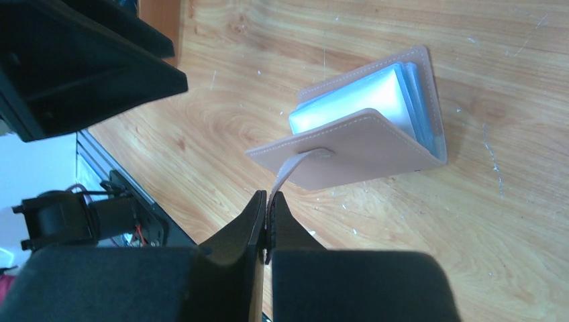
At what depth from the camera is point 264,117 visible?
0.914 feet

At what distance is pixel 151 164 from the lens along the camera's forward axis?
43.8 centimetres

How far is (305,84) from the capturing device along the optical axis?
0.244 metres

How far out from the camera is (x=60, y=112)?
0.480ft

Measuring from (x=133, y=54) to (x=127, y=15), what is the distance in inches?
1.90

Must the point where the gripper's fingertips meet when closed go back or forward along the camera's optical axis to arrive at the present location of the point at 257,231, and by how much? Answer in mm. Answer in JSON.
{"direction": "back", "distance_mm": 59}

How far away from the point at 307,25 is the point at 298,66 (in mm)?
33

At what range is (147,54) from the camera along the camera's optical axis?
154 millimetres

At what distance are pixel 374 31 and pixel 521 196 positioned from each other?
0.450 ft

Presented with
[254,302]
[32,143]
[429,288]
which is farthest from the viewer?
[32,143]

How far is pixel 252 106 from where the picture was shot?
0.288m

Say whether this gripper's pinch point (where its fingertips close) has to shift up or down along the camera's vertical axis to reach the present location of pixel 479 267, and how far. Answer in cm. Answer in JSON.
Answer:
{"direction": "down", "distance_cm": 4.8}

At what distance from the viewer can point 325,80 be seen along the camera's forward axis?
0.760 ft

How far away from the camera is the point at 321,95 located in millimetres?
231

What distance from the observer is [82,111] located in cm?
15.3

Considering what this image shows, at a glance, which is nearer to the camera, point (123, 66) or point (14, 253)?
point (123, 66)

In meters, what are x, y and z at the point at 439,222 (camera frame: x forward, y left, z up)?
(0.189, -0.104, -0.041)

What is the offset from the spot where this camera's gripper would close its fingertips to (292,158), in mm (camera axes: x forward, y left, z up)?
(18, -12, 20)

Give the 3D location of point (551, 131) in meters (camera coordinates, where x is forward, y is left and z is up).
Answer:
(0.149, -0.141, 0.015)

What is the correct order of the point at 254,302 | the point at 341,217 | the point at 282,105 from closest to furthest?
the point at 254,302, the point at 341,217, the point at 282,105

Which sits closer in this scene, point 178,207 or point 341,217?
point 341,217

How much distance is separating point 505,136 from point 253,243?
162 mm

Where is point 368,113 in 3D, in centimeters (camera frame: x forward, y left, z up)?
(13.4, -4.0, 2.1)

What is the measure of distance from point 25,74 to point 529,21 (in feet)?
0.817

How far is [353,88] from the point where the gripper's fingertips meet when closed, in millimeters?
98

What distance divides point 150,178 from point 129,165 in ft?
0.240

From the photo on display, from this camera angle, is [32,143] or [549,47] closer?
[549,47]
